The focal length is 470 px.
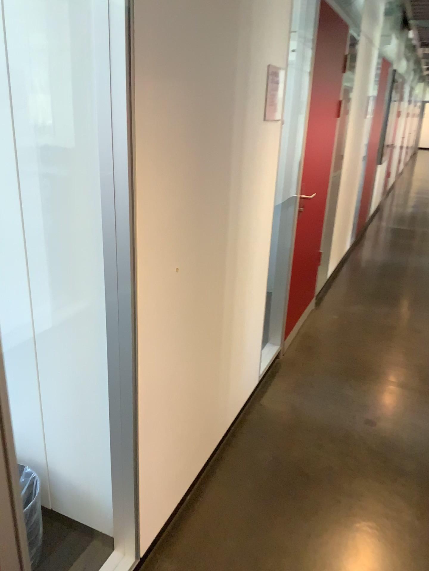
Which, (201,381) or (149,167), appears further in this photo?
(201,381)

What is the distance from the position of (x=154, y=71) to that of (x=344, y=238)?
145 inches

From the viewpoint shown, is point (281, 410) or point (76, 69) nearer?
point (76, 69)

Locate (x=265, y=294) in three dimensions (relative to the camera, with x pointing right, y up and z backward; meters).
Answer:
(0.29, -0.08, -2.64)

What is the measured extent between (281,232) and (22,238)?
5.42ft

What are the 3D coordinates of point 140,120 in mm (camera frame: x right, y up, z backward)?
(-177, 386, -1153)

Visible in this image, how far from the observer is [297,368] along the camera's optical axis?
3.02 m

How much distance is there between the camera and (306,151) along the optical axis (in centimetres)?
341

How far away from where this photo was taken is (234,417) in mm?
2453

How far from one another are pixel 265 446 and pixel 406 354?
4.72 ft

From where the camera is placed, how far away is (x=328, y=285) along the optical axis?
438cm

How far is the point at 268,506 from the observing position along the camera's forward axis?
196cm

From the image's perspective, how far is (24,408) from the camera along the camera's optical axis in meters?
1.72

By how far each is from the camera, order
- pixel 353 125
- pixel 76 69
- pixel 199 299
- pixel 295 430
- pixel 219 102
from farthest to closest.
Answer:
pixel 353 125, pixel 295 430, pixel 199 299, pixel 219 102, pixel 76 69

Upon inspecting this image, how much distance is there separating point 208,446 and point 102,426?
672mm

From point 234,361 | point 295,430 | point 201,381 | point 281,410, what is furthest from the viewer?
point 281,410

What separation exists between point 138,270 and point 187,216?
0.32m

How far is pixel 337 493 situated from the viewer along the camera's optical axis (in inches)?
80.5

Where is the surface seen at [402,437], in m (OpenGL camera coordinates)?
(0.96, -0.80, -2.41)

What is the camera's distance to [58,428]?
166cm

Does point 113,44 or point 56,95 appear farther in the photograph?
point 56,95

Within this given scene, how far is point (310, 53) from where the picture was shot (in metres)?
2.80

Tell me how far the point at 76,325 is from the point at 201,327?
0.48m
